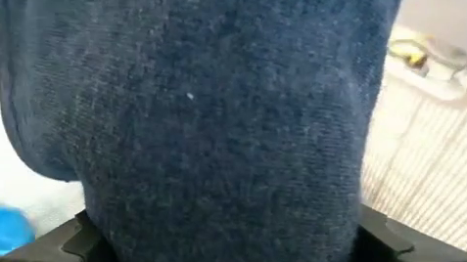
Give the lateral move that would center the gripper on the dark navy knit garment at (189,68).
0.010 m to the left.
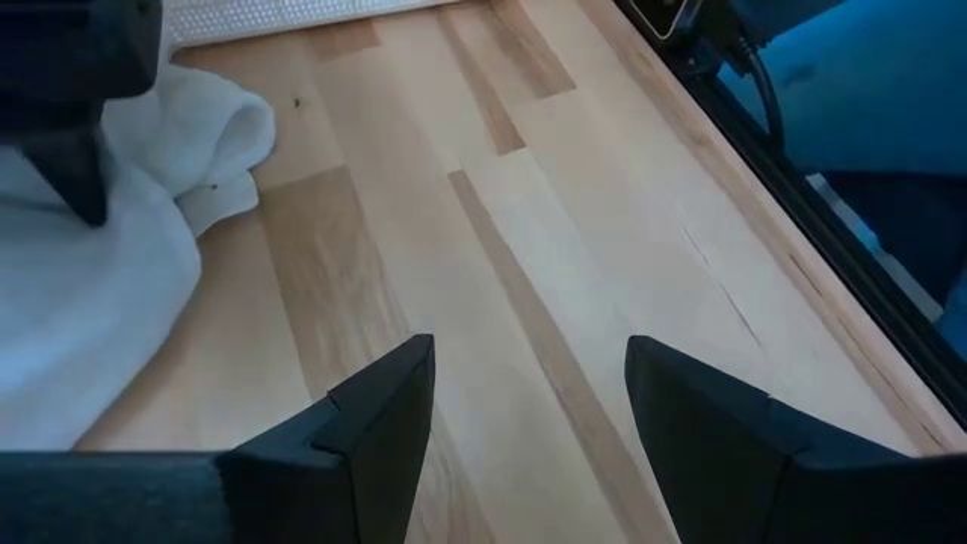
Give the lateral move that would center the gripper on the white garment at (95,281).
0.160 m to the left.
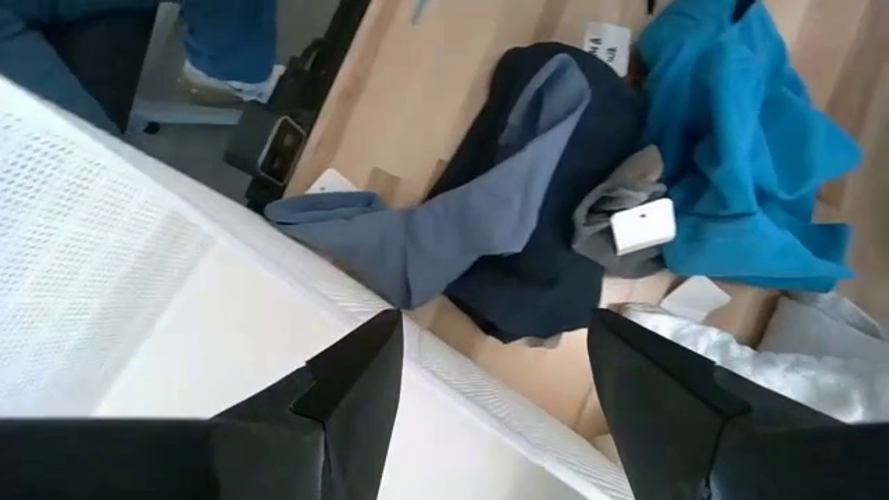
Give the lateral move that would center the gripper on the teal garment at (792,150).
0.219 m to the right.
